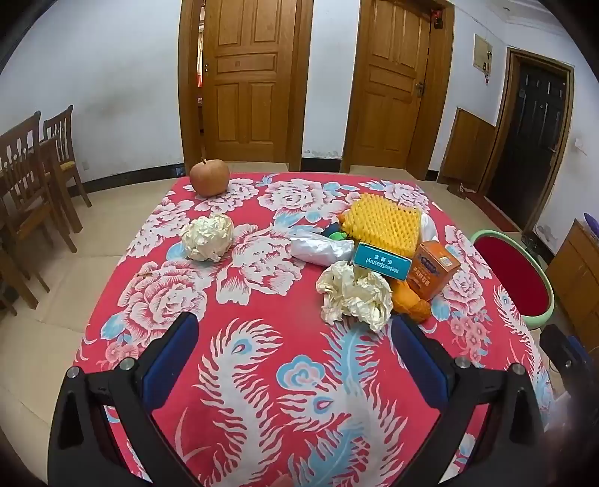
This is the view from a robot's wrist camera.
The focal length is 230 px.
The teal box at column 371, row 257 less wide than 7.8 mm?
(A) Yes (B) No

B

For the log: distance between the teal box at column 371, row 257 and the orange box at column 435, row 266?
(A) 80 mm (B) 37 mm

A

